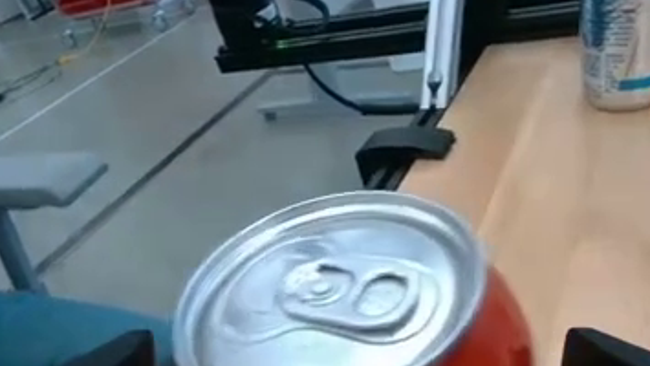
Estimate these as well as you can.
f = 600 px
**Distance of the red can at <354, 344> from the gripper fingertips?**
around 2.3 cm

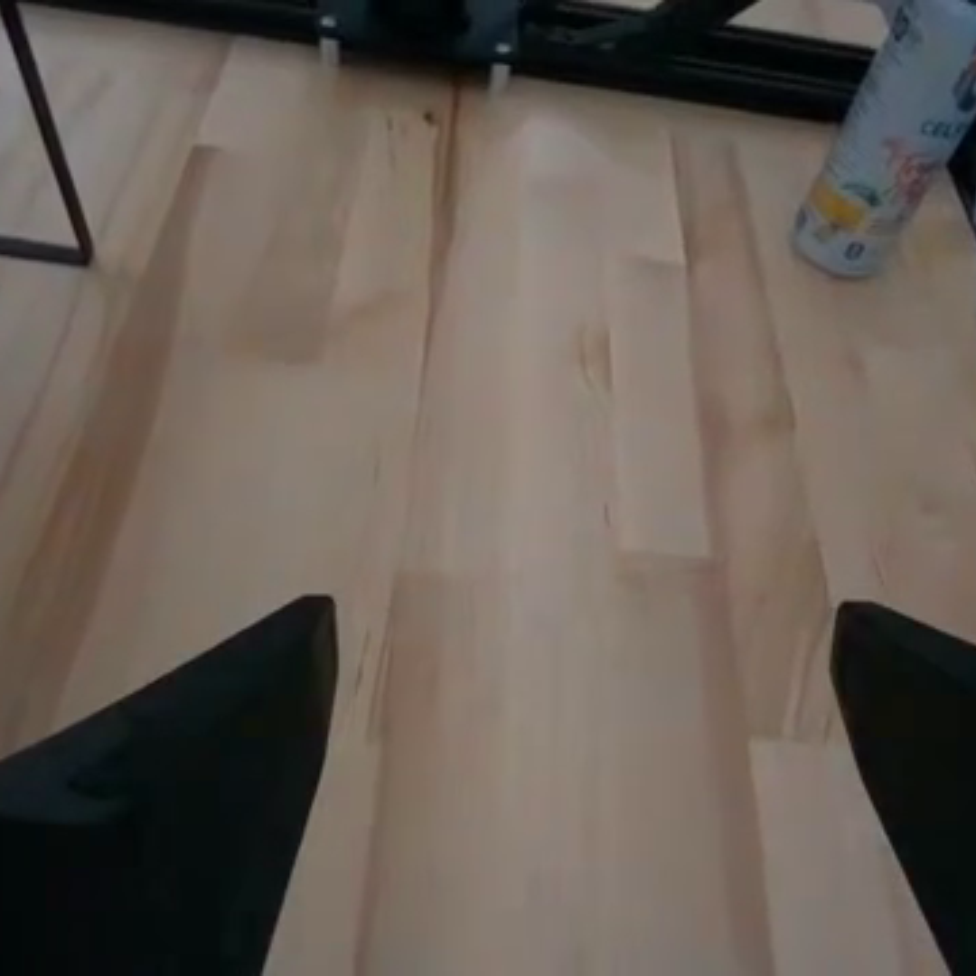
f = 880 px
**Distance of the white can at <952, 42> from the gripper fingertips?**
around 40.2 cm

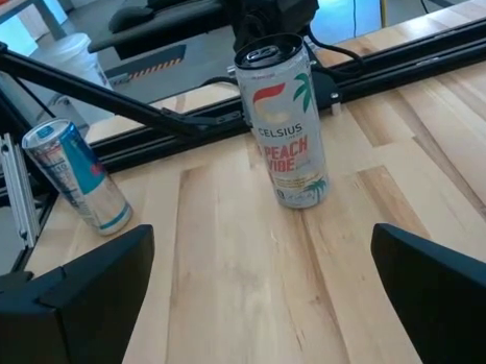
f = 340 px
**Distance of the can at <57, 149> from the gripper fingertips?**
around 28.4 cm

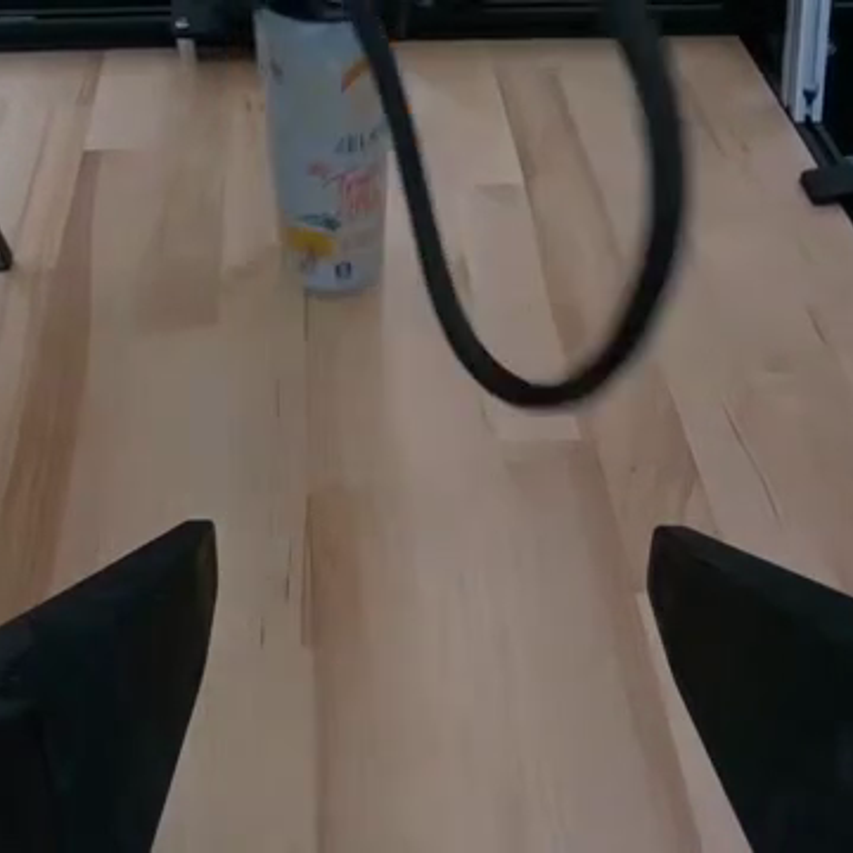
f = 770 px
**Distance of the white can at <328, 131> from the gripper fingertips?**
around 26.4 cm

